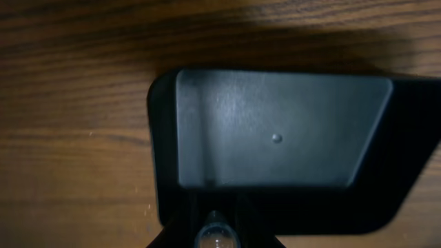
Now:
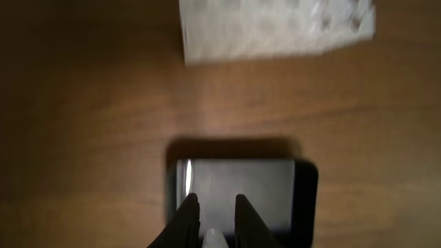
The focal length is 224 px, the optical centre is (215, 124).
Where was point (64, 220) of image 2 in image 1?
[7, 163]
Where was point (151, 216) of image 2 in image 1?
[138, 161]
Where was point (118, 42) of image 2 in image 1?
out of view
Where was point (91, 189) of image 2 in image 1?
[33, 119]
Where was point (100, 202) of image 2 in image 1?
[53, 140]
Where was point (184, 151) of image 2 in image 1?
[183, 55]
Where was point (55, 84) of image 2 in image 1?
out of view
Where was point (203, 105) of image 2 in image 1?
out of view
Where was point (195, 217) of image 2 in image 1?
on the gripper
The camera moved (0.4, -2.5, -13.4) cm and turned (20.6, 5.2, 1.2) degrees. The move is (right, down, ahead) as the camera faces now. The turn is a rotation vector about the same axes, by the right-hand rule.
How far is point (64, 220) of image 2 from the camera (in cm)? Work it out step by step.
In image 1: (7, 163)
Lens distortion: small
Without the rotation = (7, 163) rotated by (-20.6, -5.2, -1.2) degrees = (-71, 272)
Parallax in x = -71 - 64 = -135 px
Pixels from centre = -71 - 215 = -286 px
Depth = (focal length * move right - pixels from centre * move ahead) / parallax = (224 * 0.4 - (-286) * (-13.4)) / (-135) = (89.6 - 3832.4) / (-135) = -3742.8 / (-135) = 27.7 cm
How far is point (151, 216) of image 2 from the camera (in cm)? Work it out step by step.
In image 1: (138, 161)
Lens distortion: small
Without the rotation = (138, 161) rotated by (-20.6, -5.2, -1.2) degrees = (103, 259)
Parallax in x = 103 - 151 = -48 px
Pixels from centre = 103 - 215 = -112 px
Depth = (focal length * move right - pixels from centre * move ahead) / parallax = (224 * 0.4 - (-112) * (-13.4)) / (-48) = (89.6 - 1500.8) / (-48) = -1411.2 / (-48) = 29.4 cm
